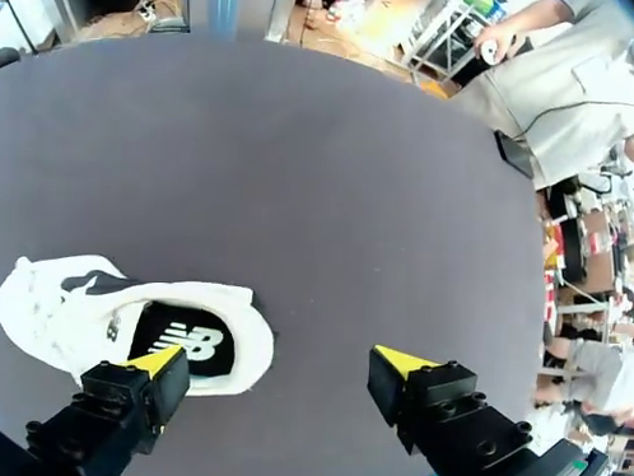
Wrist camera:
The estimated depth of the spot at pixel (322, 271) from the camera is 278 mm.
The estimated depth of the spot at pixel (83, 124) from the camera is 217 mm.
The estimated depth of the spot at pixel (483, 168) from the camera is 417 mm.
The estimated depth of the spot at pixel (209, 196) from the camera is 255 mm.
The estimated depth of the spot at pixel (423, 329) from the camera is 306 mm.
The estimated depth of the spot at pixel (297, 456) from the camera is 227 mm.
